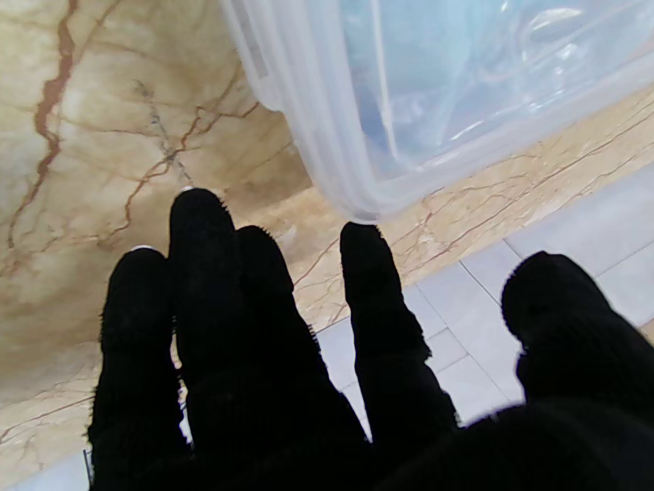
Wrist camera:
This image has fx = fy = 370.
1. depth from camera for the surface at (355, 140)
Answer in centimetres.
8.8cm
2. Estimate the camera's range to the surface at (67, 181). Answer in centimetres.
13.7cm
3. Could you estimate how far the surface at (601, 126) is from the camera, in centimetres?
28.6cm
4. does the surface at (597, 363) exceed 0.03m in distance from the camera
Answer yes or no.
yes
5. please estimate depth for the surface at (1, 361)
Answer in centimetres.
18.1cm
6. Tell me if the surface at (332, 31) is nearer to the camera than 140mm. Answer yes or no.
yes
